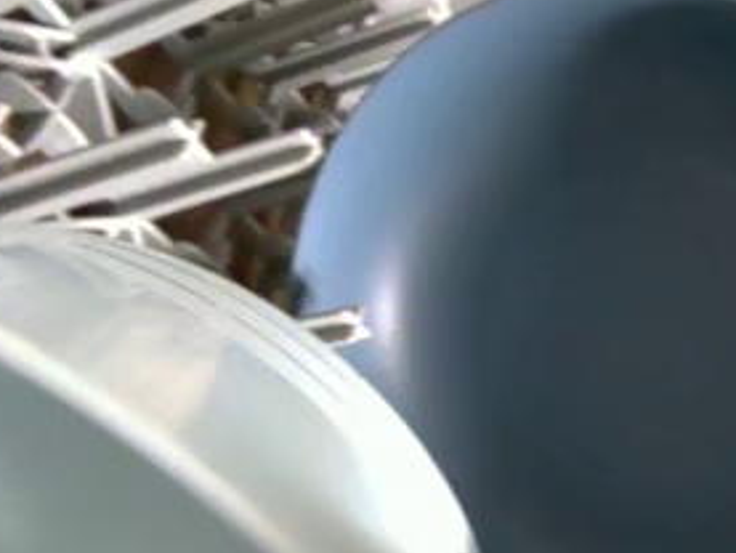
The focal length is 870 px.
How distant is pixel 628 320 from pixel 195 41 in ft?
0.632

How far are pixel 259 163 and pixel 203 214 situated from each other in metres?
0.070

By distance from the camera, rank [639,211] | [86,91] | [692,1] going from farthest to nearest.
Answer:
1. [86,91]
2. [639,211]
3. [692,1]

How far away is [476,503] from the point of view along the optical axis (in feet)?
0.904

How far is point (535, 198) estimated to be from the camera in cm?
26.6

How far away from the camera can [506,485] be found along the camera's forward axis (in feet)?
0.905

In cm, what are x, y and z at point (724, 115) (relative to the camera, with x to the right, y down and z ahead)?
(9.3, -4.3, 21.9)

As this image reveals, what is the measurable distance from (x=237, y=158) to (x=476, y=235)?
0.250 ft

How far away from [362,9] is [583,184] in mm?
120

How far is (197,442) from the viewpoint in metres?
0.067

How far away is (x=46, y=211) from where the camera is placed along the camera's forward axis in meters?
0.247

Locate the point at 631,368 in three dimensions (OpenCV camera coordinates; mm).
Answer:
(81, 28, 257)

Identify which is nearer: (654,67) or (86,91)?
(654,67)

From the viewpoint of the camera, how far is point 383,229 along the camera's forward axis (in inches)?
10.81

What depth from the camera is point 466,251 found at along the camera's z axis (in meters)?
0.279

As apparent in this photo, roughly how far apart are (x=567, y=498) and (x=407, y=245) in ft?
0.314

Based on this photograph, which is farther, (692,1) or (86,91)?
(86,91)

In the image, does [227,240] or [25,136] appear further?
[227,240]

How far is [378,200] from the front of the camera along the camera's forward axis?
270mm

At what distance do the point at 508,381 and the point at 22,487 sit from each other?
18.7cm

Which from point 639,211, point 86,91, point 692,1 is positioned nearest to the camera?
point 692,1

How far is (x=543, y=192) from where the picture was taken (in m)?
0.264

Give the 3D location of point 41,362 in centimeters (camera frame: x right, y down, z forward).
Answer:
(-2.3, 0.6, 6.5)
